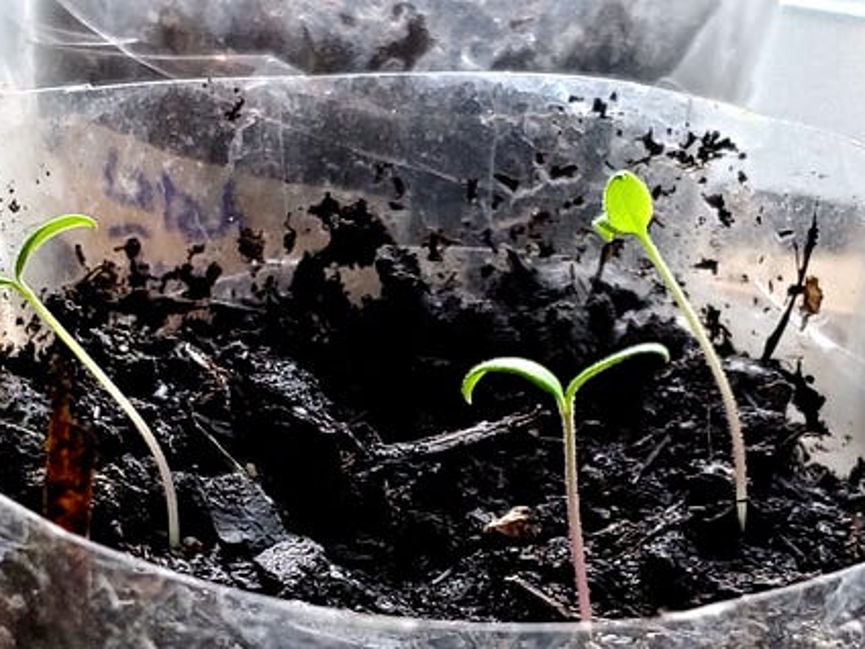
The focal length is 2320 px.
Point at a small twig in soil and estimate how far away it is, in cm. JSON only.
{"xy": [68, 458], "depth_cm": 19.8}
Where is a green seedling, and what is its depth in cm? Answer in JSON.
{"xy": [635, 223], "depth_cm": 20.1}
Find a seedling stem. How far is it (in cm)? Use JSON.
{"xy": [64, 337], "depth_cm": 20.3}
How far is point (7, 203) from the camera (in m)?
0.24
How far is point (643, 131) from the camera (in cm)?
26.1
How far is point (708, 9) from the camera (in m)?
0.28
